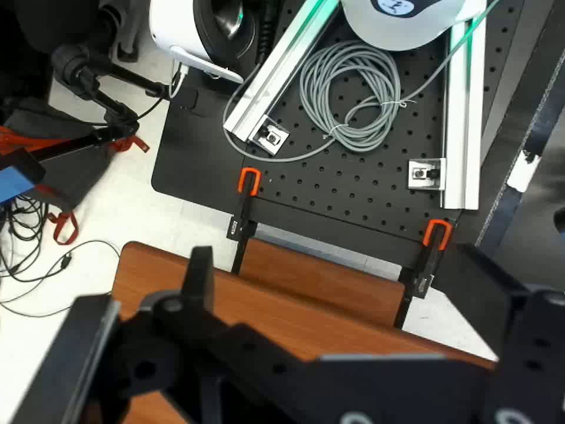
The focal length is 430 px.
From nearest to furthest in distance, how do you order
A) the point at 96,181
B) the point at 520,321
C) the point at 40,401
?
the point at 40,401 → the point at 520,321 → the point at 96,181

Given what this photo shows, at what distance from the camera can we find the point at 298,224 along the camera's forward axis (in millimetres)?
630

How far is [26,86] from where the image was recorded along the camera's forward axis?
1.501 meters

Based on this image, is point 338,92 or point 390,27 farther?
point 338,92

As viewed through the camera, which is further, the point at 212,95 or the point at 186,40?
the point at 212,95

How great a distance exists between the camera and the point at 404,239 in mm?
603

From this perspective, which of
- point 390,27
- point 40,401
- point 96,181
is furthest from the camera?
point 96,181

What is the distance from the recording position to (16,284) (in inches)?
64.82

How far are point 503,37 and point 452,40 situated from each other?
63mm

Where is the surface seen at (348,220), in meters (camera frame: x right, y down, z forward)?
(0.092, 0.012, 0.612)

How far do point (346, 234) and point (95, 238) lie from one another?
48.75 inches

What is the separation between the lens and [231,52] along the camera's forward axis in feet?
1.942

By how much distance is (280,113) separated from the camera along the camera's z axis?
0.620 metres

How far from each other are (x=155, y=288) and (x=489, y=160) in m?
0.499

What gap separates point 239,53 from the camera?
0.615m

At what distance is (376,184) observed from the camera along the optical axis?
0.602 metres

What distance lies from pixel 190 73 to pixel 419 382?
0.632m

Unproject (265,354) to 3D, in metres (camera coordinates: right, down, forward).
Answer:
(-0.004, 0.029, 0.089)

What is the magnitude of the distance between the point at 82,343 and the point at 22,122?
144.1cm

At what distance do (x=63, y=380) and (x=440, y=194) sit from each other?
22.07 inches

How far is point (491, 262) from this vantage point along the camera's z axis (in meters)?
0.144

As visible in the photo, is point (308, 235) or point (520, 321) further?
point (308, 235)

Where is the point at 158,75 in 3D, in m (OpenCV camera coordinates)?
(-0.424, -0.468, 1.457)
